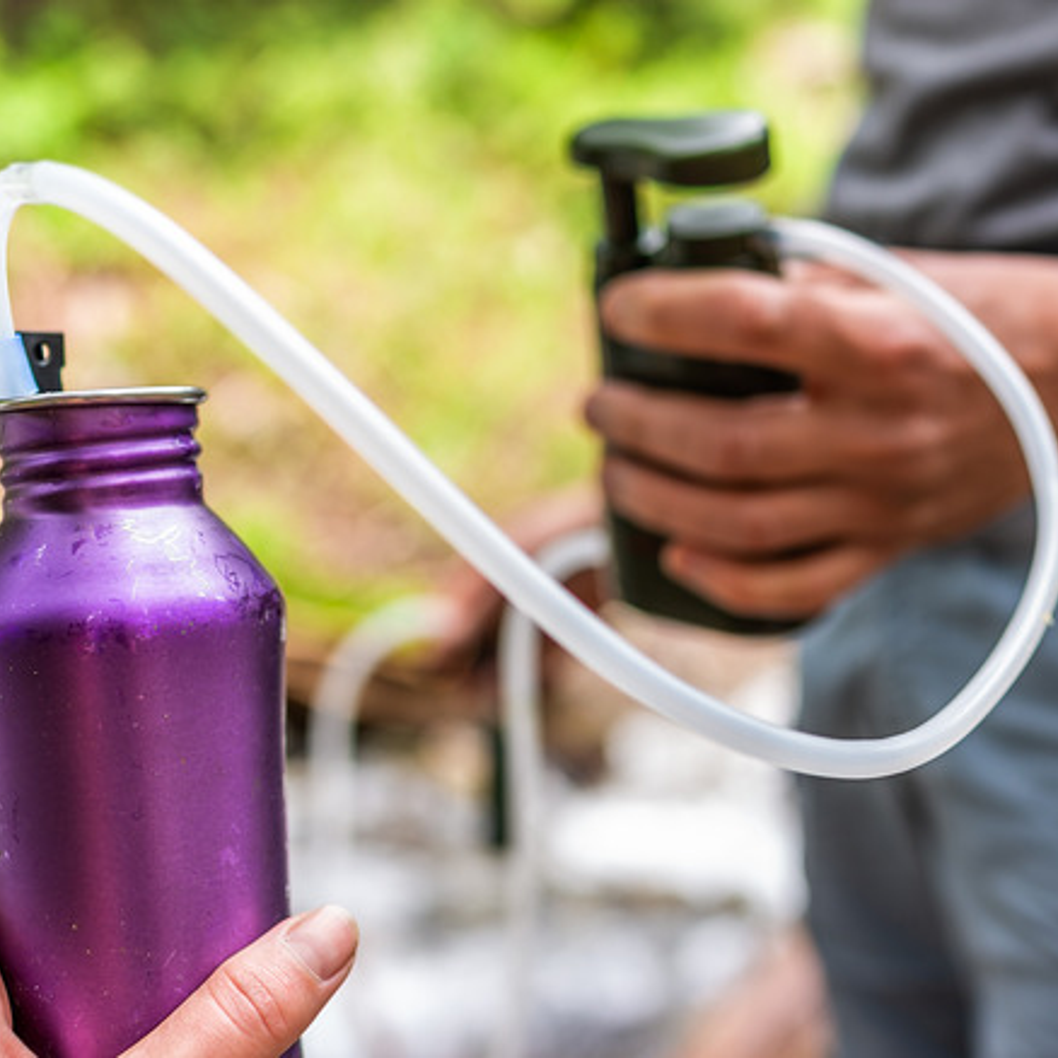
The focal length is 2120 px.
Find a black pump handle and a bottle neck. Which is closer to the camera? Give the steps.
Black pump handle: at (677, 148), depth ≈ 66.4 cm
Bottle neck: at (97, 452), depth ≈ 47.8 cm
Compare the depths: 47.8 < 66.4
Closer: bottle neck
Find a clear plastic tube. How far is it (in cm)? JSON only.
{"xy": [491, 539], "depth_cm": 48.3}
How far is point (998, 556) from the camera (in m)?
0.889
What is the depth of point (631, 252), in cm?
74.7
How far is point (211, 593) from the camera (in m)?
0.480
